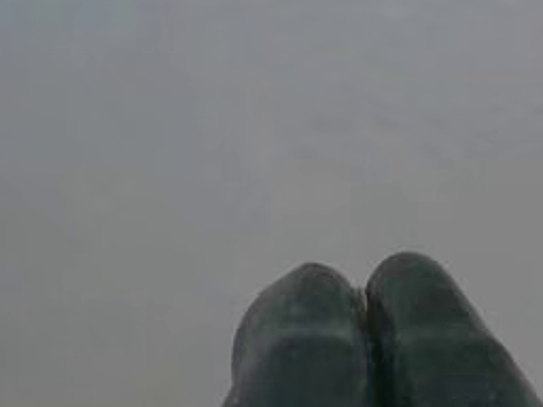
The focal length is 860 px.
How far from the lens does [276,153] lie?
1.503 feet

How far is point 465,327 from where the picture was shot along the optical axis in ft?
0.253

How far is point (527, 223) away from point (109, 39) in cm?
24.1

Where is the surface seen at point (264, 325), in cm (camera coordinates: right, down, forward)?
(-0.1, 1.2, 8.1)

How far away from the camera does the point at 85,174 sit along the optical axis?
1.685 feet

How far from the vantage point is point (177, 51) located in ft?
1.499

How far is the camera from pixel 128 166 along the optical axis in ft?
1.637

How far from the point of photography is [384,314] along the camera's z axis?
8.2 centimetres

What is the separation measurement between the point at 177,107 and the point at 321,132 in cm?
8.3

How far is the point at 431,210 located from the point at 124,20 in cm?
19.1

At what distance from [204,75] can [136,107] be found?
0.159 feet

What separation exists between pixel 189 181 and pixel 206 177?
0.039 ft

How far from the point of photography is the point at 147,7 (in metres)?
0.453

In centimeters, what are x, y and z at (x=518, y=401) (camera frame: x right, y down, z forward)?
(2.0, 1.6, 6.8)

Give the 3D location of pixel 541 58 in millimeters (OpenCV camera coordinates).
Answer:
(122, -65, 387)

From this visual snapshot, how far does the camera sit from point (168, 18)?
45.1cm

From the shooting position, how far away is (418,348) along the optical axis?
74mm

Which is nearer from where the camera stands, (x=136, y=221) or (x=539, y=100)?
(x=539, y=100)

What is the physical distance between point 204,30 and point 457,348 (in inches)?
15.32
